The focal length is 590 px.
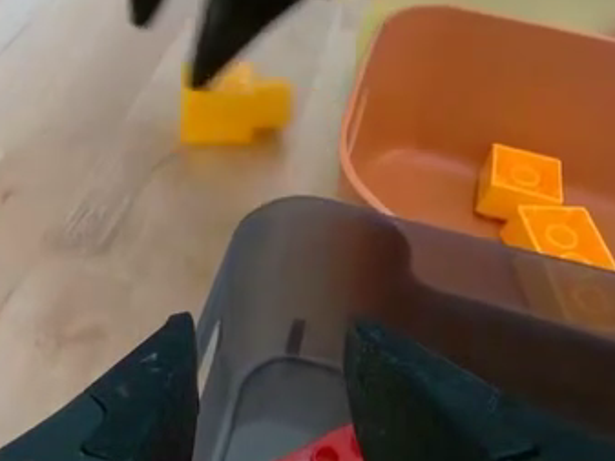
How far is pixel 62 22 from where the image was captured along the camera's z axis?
1.219 feet

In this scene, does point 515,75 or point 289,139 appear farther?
point 289,139

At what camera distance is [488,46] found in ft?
0.948

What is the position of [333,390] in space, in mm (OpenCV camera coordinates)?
(9, 62, 232)

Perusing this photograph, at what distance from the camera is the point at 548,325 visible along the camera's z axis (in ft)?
0.689

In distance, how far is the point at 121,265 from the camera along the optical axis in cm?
25.4

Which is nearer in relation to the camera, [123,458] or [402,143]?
[123,458]

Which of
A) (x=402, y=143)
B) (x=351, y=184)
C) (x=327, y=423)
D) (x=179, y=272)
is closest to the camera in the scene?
(x=351, y=184)

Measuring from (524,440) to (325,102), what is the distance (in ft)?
1.011

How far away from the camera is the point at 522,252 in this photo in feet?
0.630

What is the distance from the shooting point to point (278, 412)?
22.2cm

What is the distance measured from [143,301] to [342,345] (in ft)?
0.277

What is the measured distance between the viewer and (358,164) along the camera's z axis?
0.316m

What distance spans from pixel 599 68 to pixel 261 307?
7.54 inches

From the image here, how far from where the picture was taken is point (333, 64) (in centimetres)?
38.5

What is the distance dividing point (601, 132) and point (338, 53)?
0.536ft

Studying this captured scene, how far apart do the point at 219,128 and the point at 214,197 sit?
0.045m

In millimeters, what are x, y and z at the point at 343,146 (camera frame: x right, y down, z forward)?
(12, -28, 207)

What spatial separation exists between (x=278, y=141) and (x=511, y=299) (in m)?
0.165

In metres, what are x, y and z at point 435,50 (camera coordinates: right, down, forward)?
(0.058, -0.085, 0.293)

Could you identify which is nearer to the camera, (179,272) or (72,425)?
(72,425)

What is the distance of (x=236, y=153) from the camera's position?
12.42 inches

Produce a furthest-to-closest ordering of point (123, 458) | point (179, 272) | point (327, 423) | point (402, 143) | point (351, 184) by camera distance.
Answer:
point (402, 143)
point (179, 272)
point (327, 423)
point (351, 184)
point (123, 458)
